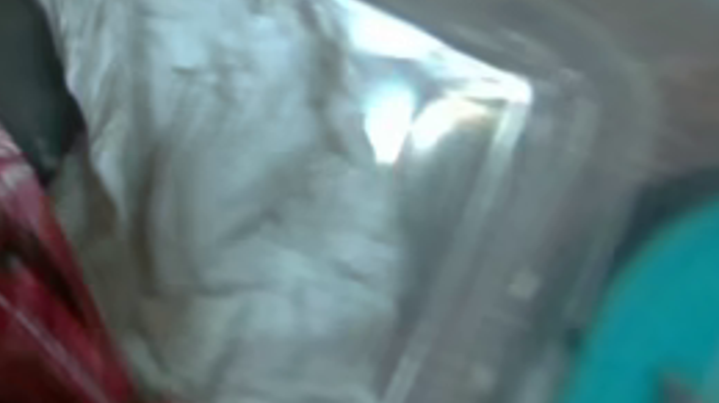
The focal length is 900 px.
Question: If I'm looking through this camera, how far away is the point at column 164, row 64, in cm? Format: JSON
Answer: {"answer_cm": 18.7}

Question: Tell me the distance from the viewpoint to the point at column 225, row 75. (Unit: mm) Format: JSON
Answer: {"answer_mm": 190}

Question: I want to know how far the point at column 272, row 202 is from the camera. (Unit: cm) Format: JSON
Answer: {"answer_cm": 19.3}

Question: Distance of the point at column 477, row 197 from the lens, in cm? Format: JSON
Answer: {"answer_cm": 21.6}

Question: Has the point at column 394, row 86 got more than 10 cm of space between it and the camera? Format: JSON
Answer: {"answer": true}

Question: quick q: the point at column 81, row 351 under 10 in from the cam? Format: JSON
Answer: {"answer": true}

